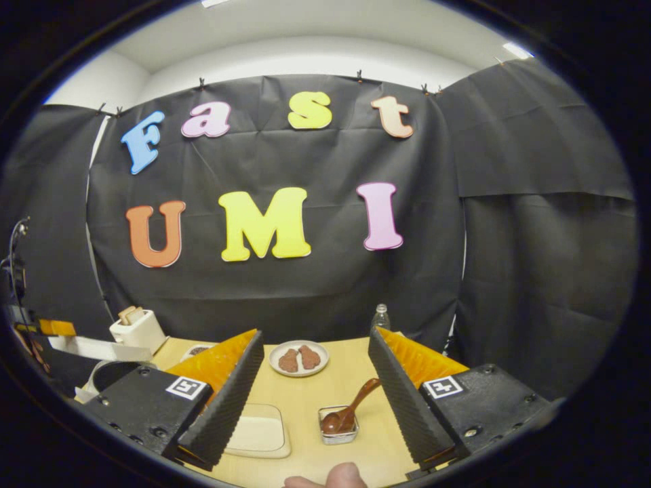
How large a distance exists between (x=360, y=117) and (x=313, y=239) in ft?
2.29

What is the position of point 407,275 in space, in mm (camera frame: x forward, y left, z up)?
(904, -363, -156)

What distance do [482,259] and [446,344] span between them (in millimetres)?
591

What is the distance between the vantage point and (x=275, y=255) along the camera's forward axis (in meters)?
0.82

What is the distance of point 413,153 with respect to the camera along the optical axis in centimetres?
88.3

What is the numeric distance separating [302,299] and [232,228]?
423mm

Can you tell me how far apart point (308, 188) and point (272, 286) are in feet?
1.51

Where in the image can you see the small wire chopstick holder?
(340, 436)

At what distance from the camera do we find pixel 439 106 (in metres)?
0.90

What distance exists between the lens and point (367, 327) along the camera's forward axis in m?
0.88

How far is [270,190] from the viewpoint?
81.9 cm

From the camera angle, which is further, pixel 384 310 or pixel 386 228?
pixel 386 228

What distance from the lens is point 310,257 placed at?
840mm

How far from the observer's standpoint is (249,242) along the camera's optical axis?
2.661 feet

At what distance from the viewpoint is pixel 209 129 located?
2.384ft

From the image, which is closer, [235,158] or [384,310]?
[384,310]

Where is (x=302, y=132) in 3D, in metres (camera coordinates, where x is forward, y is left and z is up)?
(0.821, 0.091, 0.548)

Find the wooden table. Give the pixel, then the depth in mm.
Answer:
(312,385), 501 mm

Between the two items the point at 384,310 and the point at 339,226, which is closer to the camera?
the point at 384,310

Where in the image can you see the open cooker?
(102, 369)
